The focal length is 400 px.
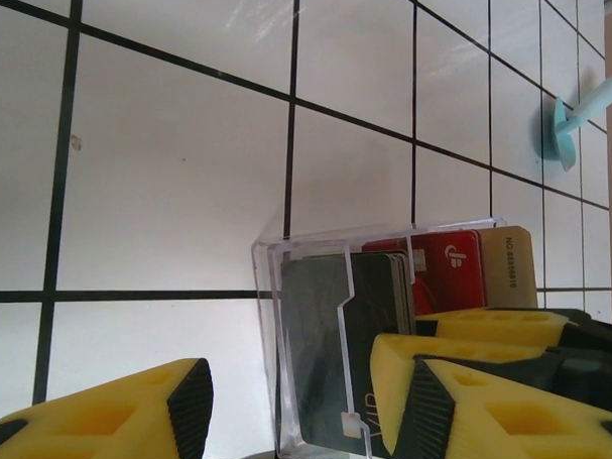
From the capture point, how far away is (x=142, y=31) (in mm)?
163

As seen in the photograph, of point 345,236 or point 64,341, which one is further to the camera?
point 345,236

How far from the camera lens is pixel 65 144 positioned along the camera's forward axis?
5.68 inches

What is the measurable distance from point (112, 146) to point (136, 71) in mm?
33

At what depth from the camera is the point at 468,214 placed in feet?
0.992

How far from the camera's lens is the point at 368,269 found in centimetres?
16.4

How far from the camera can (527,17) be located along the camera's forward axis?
15.17 inches

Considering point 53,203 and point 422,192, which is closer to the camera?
point 53,203

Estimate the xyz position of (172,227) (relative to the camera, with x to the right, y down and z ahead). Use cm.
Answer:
(-5.6, -0.1, 16.6)

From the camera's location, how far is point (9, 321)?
132mm

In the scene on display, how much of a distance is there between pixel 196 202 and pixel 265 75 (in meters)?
0.075

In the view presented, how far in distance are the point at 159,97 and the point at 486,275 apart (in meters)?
0.166

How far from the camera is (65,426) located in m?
0.064

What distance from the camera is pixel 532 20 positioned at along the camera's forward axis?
0.391m

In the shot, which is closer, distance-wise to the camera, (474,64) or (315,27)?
(315,27)

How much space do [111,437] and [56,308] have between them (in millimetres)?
99

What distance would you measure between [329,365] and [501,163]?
25.3 centimetres

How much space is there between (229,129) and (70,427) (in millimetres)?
143

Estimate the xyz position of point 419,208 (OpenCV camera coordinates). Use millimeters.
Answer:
(76, -14, 267)

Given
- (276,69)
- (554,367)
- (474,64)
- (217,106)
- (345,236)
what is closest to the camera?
(554,367)

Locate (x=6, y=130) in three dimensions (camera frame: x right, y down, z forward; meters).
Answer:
(-0.101, -0.033, 0.134)

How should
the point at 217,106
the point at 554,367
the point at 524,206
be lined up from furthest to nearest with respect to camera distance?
1. the point at 524,206
2. the point at 217,106
3. the point at 554,367

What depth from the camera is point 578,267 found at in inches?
16.94
